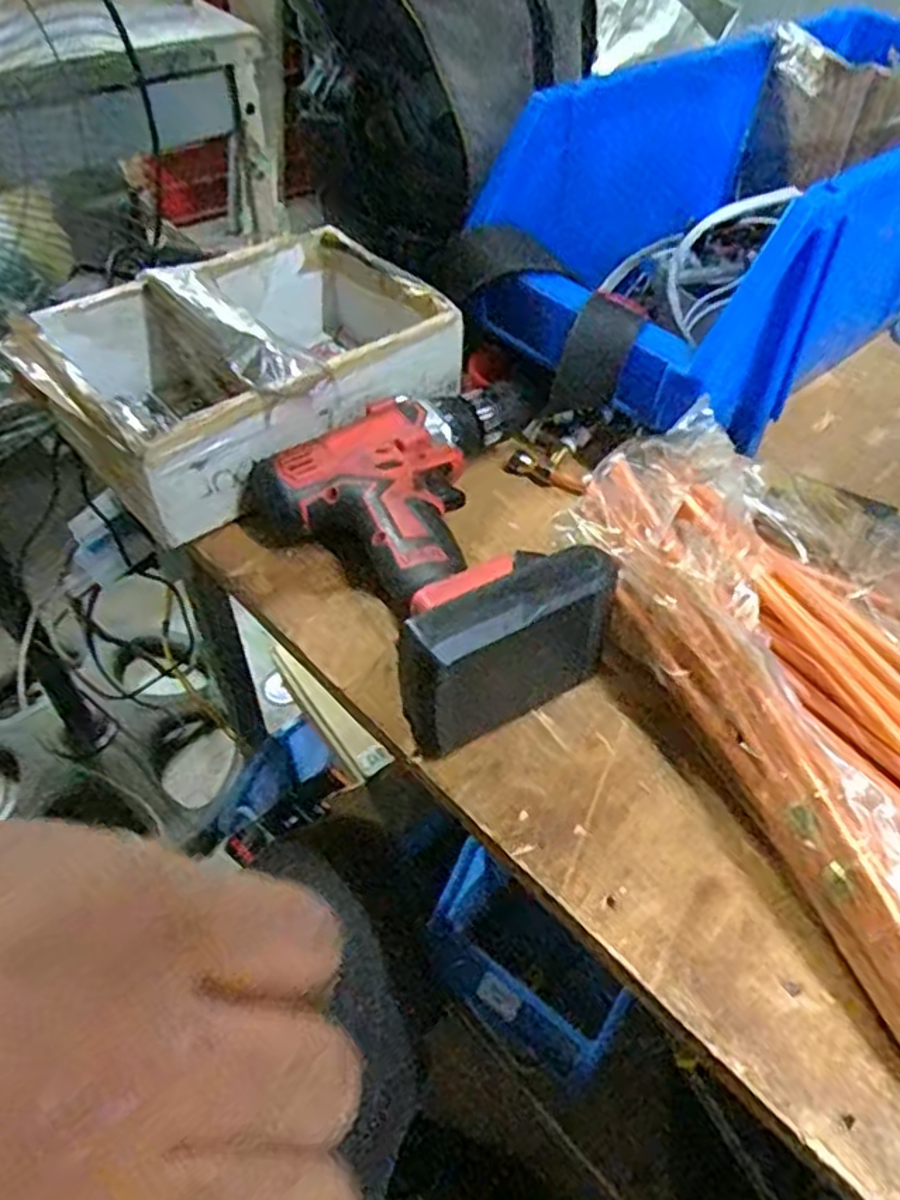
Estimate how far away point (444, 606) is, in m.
0.407
